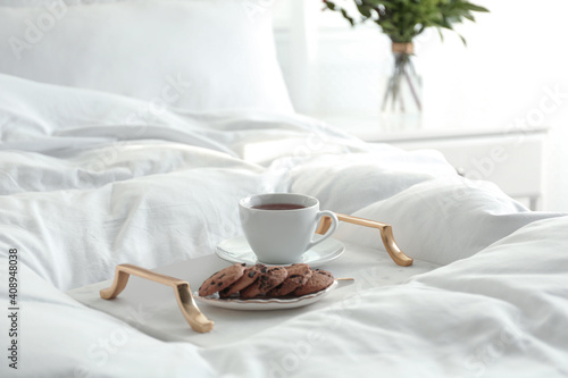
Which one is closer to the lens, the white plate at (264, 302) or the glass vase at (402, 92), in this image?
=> the white plate
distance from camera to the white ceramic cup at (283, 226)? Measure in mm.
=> 1309 mm
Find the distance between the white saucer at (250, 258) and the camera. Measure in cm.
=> 135.8 cm
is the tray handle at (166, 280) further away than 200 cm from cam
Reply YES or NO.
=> NO
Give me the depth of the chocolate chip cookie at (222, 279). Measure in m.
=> 1.211 m
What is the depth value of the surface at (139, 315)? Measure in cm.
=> 120.6 cm
